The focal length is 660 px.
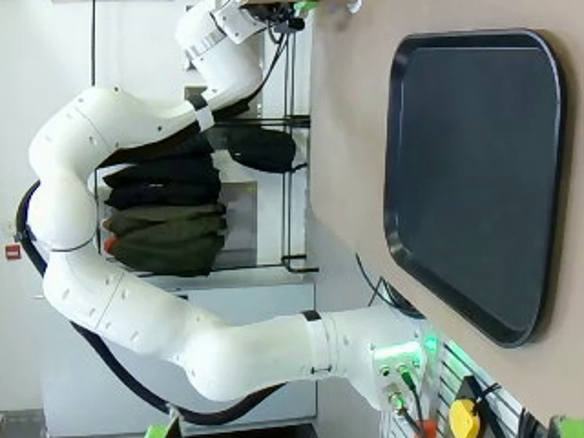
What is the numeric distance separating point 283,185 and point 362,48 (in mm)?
3681

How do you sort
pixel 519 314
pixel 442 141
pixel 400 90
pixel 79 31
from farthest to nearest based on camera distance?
pixel 79 31 → pixel 400 90 → pixel 442 141 → pixel 519 314

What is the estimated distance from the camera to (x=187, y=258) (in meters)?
4.23

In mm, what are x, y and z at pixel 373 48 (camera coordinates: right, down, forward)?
(105, -227, 854)

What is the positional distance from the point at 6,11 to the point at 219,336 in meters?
3.79

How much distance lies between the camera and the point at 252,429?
5032mm

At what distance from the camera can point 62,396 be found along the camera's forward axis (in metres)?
4.27

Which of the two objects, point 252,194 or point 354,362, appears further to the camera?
point 252,194

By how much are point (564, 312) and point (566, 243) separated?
0.05m

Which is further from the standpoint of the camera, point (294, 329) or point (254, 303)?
point (254, 303)

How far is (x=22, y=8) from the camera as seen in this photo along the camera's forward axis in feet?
13.02

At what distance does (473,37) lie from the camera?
56.5 cm

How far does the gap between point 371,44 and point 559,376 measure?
0.54 meters

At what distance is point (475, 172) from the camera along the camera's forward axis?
594 mm

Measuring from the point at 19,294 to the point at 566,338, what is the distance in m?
4.45

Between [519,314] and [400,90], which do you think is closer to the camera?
[519,314]

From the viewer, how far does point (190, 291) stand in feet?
14.22

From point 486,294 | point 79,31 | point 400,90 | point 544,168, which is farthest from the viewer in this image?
point 79,31

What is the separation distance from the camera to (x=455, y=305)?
24.48 inches

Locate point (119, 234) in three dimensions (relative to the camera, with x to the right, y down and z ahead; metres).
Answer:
(-1.094, 0.090, 4.105)

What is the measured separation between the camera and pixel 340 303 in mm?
3941

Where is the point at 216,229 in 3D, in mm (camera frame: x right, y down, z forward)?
(-483, 62, 4201)

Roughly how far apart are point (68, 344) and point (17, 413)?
906 millimetres
